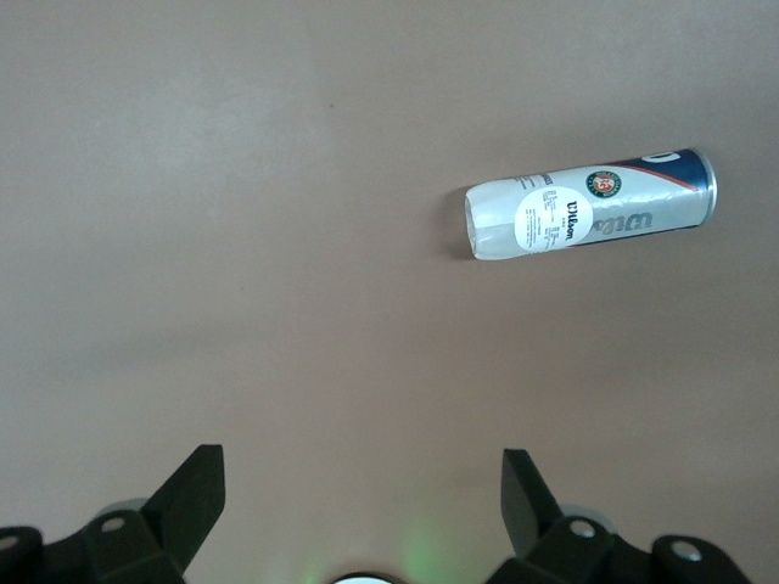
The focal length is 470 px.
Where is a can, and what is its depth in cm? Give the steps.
Pixel: (533, 213)
Endpoints: (467, 225), (715, 183)
Apparent size = sqrt((715 - 467)^2 + (225 - 183)^2) = 252 px
Physical size ≈ 21.9 cm
Depth = focal length * physical size / apparent size = 470 * 21.9 / 252 = 40.8 cm
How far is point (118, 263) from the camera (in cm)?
51.4
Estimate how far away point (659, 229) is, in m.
0.431
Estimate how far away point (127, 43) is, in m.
0.441
